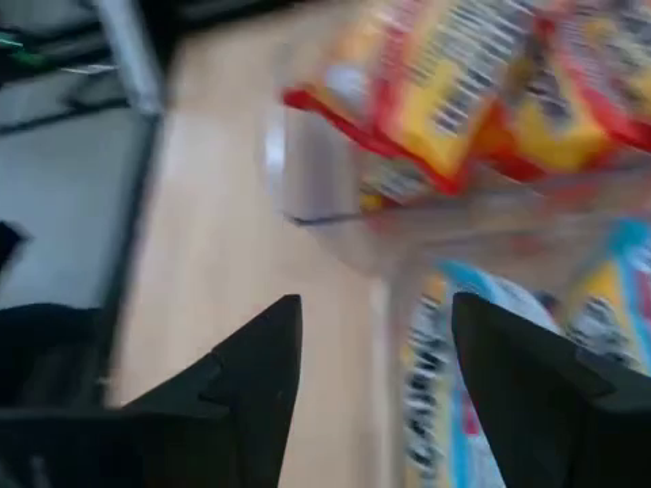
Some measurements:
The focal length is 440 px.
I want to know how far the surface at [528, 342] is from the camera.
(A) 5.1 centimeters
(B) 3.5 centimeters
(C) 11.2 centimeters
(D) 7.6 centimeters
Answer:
D
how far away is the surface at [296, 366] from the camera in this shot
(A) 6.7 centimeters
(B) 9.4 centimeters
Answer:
B
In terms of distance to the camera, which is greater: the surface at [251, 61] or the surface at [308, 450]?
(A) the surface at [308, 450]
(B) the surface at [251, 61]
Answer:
B
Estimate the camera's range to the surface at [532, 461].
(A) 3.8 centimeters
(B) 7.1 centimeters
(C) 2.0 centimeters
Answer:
B
